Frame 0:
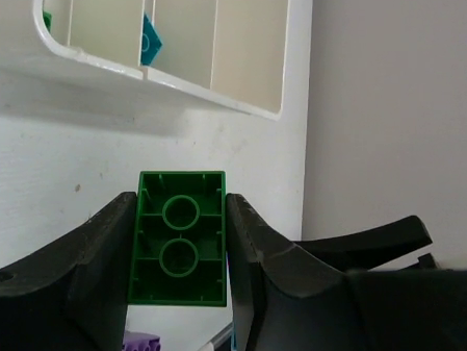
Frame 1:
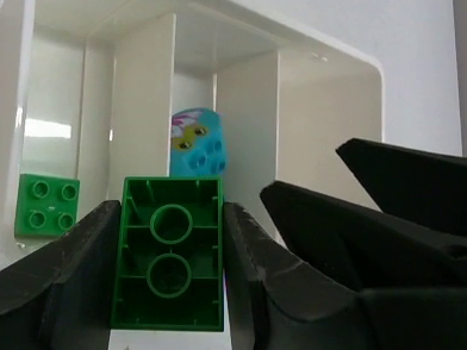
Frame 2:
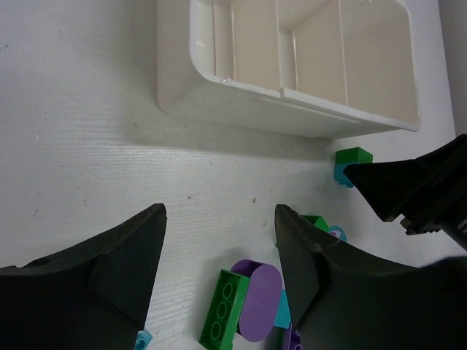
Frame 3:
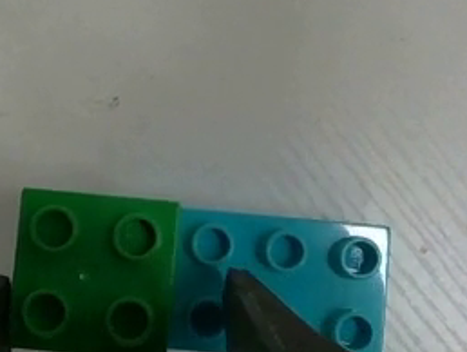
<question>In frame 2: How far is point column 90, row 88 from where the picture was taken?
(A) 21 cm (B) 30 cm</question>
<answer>A</answer>
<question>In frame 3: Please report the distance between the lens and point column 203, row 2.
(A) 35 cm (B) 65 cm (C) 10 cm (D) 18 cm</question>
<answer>D</answer>
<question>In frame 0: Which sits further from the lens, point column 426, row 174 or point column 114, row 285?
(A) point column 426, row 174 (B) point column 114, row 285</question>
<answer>A</answer>
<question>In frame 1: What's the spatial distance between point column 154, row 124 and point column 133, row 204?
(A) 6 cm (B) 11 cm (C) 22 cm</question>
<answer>B</answer>
